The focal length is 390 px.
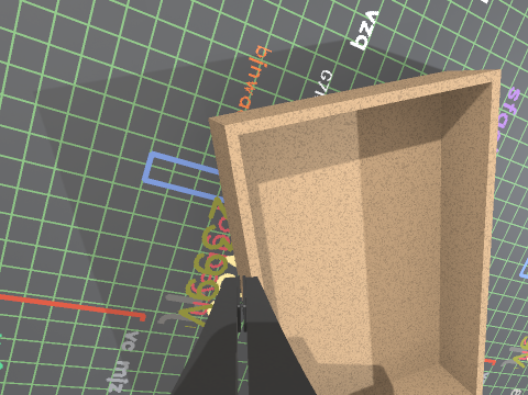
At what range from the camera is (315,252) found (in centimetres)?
26.2

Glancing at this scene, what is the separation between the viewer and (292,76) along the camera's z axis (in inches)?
8.89

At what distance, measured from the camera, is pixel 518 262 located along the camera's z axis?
0.334 meters

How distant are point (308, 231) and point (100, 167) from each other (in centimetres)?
13.4

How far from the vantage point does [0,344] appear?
8.42 inches

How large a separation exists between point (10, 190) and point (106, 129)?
0.191 feet

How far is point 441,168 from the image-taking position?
0.275 meters

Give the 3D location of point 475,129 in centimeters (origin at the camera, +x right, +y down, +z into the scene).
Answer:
(12.8, -4.1, 24.0)

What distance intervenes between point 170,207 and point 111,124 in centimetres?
5.6

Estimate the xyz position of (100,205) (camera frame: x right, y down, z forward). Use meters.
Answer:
(-0.091, 0.005, 0.211)

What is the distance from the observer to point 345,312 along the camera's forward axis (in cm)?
28.5

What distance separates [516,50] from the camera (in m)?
0.272

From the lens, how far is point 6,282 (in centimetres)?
20.5

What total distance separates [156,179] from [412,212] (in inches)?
7.01
